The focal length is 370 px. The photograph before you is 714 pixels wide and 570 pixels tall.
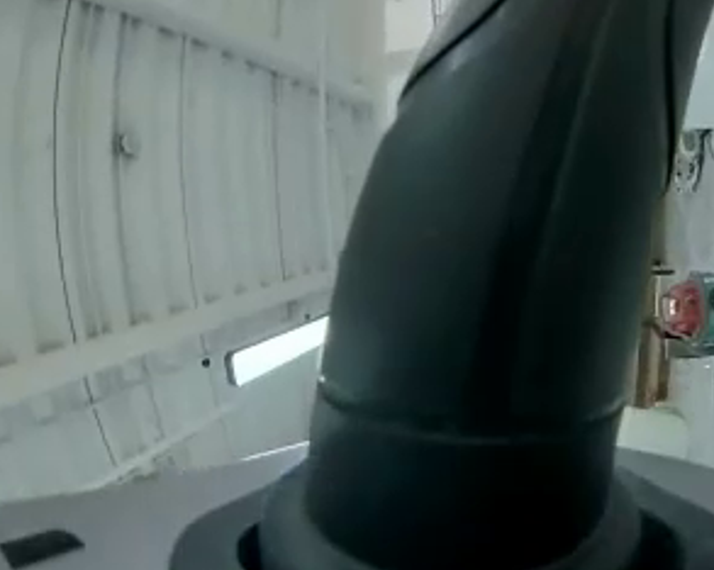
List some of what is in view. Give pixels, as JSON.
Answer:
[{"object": "rigid curved end tube", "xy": [530, 188]}]

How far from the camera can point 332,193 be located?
3396 millimetres

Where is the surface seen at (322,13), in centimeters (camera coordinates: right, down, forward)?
(-44.2, -247.1, 299.3)

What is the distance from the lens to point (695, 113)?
790mm

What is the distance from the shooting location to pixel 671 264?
2.174 m

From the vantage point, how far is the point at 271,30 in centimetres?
254.4

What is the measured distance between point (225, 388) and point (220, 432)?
277mm

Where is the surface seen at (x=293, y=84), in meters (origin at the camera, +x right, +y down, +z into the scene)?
(-0.580, -1.614, 2.848)

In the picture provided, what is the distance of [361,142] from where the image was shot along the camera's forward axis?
3.718 meters

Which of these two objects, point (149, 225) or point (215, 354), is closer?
point (149, 225)

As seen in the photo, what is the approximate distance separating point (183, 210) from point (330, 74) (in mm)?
1735

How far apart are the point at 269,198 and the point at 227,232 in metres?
0.465

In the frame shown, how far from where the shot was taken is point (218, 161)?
232.3 cm

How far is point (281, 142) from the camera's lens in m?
2.797

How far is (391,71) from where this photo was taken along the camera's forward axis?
349.1cm

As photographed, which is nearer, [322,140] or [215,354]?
[215,354]

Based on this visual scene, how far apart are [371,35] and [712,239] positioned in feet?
12.049

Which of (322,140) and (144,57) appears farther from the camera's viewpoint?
(322,140)
